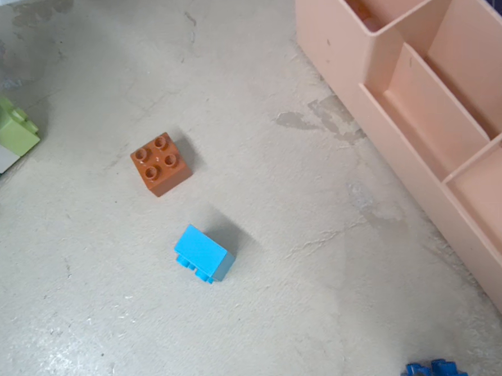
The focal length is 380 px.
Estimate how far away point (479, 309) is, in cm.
25.6
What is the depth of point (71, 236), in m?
0.287
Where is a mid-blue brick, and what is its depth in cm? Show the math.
Location: (201, 256)
Edge pixels: (179, 240), (226, 273)
Apparent span = √((226 - 179)² + (273 - 240)²) = 57 px
Real span ≈ 3.7 cm
Distance from the camera = focal length × real span / apparent span = 380 × 3.7 / 57 = 24.7 cm
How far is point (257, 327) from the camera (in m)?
0.261
